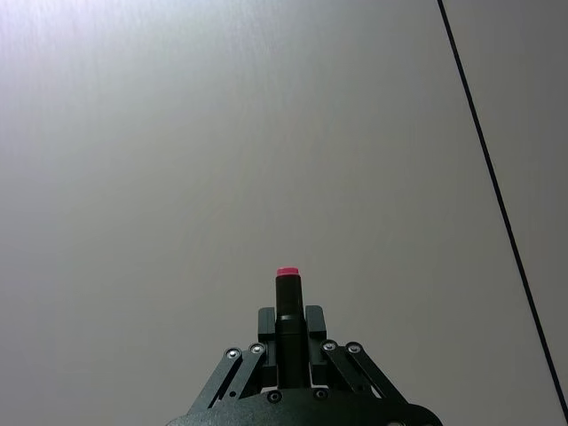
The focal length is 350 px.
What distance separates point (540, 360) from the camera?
29.2 cm

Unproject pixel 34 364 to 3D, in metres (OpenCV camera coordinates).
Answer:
(-0.293, 0.179, 0.411)

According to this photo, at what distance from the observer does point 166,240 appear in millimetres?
377

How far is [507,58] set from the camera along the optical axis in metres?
0.305

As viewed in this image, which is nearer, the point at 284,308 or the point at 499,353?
the point at 284,308

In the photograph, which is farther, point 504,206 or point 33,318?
point 33,318

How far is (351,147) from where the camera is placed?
0.336m

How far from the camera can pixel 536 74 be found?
0.299 meters

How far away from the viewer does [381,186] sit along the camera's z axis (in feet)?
1.076

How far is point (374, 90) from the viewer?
333 millimetres

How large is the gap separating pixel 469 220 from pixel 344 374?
0.239 m

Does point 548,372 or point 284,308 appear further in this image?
point 548,372

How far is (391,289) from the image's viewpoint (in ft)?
1.056

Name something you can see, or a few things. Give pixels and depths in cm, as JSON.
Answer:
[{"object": "red-tipped black pen", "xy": [287, 288], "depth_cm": 16.9}]

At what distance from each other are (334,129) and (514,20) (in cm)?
18.0

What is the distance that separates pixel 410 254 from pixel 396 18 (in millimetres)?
225

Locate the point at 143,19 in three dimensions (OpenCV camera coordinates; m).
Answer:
(-0.160, -0.225, 0.402)

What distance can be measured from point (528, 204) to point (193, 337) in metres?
0.340
